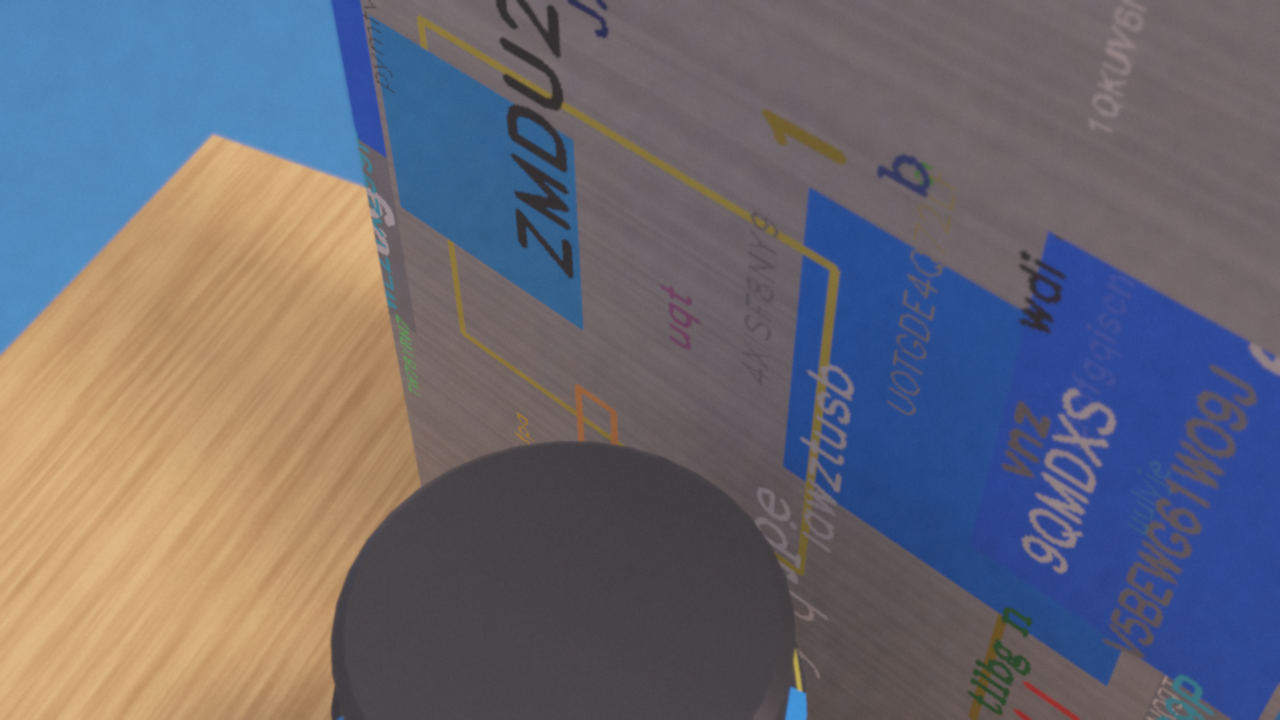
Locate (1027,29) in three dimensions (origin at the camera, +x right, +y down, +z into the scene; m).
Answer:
(0.041, -0.035, 0.176)

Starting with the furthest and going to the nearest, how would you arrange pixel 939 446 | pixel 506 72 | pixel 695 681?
pixel 506 72, pixel 939 446, pixel 695 681

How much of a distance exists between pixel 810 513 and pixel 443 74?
91mm

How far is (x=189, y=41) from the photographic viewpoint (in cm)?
191.2

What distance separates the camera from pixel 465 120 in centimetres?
26.8

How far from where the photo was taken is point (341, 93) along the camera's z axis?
72.86 inches

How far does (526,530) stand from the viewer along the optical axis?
0.23m

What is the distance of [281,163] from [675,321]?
0.26 m

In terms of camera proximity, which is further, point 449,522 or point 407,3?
point 407,3

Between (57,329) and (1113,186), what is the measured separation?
0.34 meters

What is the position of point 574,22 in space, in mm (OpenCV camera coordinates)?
(-9, -47, 231)

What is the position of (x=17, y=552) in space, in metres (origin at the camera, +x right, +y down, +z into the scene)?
(-0.150, 0.046, 0.400)

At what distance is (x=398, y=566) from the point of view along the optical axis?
0.22 m

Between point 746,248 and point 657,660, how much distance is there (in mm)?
60

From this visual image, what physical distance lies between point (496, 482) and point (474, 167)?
0.07 m

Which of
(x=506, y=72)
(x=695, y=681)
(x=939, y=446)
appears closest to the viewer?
(x=695, y=681)

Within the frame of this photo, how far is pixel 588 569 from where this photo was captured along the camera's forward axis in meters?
0.22

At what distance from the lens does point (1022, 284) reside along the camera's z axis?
200 millimetres

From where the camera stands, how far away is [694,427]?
0.903 ft

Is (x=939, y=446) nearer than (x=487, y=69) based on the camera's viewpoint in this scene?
Yes

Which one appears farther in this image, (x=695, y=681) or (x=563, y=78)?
(x=563, y=78)

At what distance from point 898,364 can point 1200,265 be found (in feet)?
0.18

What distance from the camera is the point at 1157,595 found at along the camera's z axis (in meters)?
0.22
